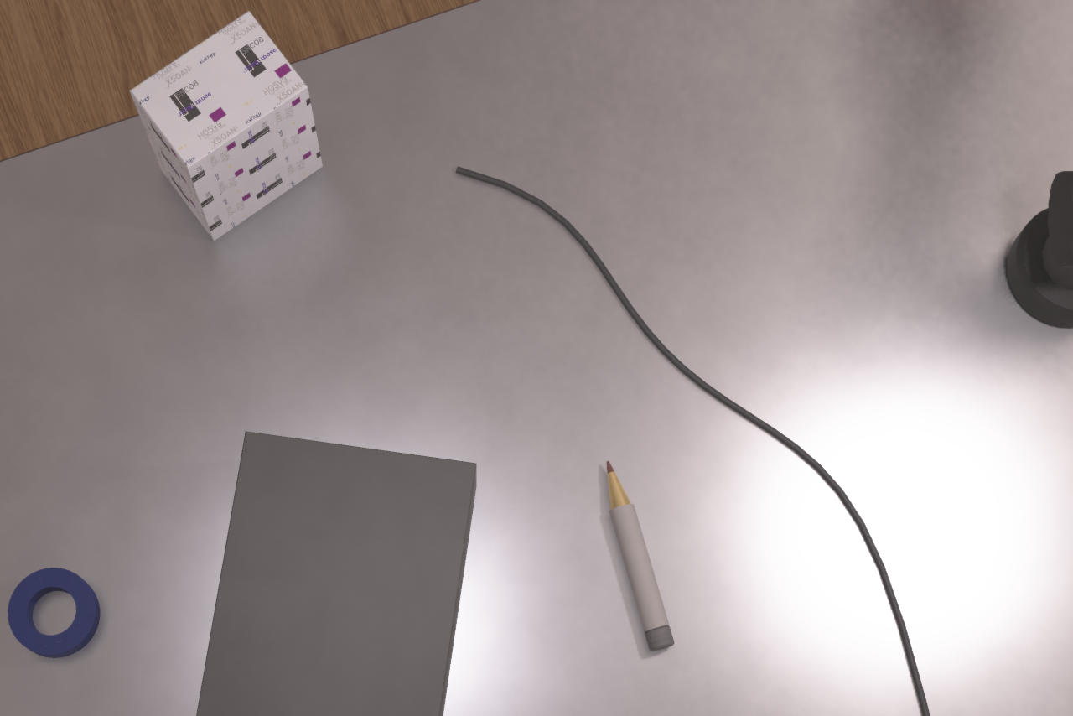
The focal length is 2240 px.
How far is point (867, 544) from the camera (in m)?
1.518
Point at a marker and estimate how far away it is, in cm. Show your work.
Location: (638, 566)
Edge pixels: (607, 461), (662, 648)
Span in the image = sqrt((662 - 607)^2 + (648 - 461)^2) = 195 px
True span: about 13.2 cm
Distance = focal length * true span / span in the image = 2240 * 13.2 / 195 = 151.6 cm
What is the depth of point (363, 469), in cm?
143.9
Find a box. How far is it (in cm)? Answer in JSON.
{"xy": [230, 125], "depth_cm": 142.1}
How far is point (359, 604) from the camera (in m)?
1.417
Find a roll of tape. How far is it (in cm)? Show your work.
Location: (32, 595)
Edge pixels: (21, 581), (85, 645)
Span in the image = sqrt((85 - 21)^2 + (645 - 581)^2) = 91 px
True span: about 6.1 cm
Distance = focal length * true span / span in the image = 2240 * 6.1 / 91 = 150.2 cm
